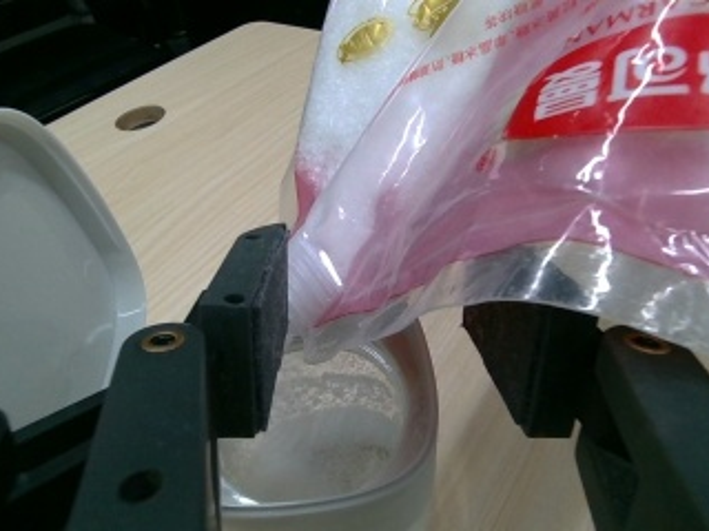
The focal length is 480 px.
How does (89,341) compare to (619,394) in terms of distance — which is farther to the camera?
(89,341)

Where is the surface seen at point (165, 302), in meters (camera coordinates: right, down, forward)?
(-0.117, 0.023, 0.295)

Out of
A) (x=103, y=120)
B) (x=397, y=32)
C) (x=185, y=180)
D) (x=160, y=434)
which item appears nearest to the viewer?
(x=160, y=434)

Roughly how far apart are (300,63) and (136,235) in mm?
286

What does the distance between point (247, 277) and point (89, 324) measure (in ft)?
0.229

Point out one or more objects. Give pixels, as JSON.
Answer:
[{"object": "small clear container", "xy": [344, 443]}]

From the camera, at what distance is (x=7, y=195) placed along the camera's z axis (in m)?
0.111

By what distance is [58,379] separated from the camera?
0.115 meters

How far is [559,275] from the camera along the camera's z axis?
0.074 metres

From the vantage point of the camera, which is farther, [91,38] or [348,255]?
[91,38]

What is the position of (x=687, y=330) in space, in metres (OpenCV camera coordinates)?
(0.048, 0.009, 0.070)

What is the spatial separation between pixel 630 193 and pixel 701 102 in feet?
0.055

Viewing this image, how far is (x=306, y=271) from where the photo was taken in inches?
4.69

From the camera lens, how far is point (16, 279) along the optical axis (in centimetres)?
11.0

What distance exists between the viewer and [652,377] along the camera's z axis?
67 mm

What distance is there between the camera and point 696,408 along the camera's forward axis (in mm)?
61

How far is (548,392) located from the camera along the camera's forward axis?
3.25 inches

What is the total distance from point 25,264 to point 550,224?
117mm
